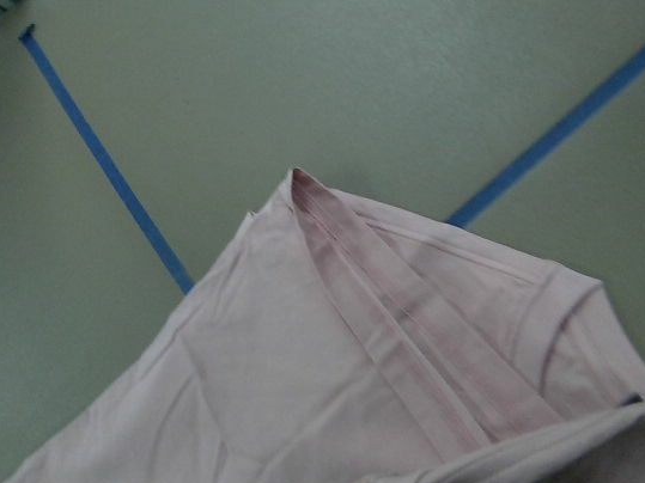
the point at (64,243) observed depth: 370mm.
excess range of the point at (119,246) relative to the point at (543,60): 74mm.
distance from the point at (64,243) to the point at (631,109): 343mm.
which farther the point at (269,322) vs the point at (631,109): The point at (269,322).
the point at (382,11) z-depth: 316mm.
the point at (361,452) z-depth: 276mm.
